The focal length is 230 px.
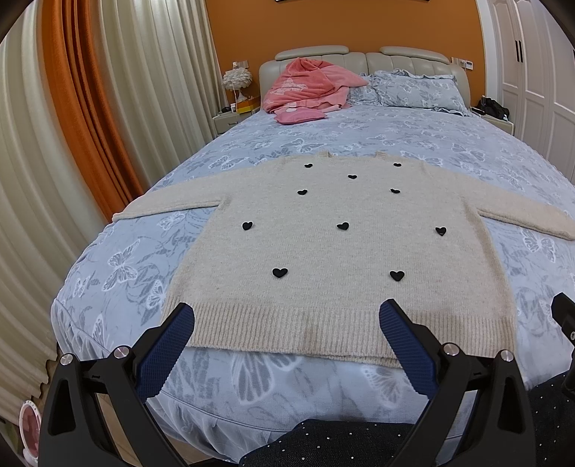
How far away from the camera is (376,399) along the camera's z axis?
6.59 inches

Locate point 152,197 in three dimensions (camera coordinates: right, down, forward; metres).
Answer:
(-0.405, -0.109, 0.604)

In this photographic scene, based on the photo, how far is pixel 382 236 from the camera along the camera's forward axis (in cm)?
33.6

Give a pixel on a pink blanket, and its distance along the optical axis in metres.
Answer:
[308, 86], 1.288 metres

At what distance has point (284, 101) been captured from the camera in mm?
1303

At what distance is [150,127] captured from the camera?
126.2cm

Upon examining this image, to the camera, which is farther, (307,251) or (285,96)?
(285,96)

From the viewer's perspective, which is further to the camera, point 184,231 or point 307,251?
point 184,231

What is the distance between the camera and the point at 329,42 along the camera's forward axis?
1475mm

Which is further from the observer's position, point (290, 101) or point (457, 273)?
point (290, 101)

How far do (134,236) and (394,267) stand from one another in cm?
53.4

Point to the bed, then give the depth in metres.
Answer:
[398,134], 0.741 metres

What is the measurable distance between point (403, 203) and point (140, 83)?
1.676 metres

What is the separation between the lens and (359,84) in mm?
1264

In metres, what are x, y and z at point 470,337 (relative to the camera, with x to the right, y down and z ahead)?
(0.212, 0.119, 0.184)

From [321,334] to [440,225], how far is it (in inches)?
10.66

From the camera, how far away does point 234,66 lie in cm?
184.2

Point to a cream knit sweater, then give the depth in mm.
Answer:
(342, 250), 331 mm

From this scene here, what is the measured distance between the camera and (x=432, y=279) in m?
0.256

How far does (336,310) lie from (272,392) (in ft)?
0.391
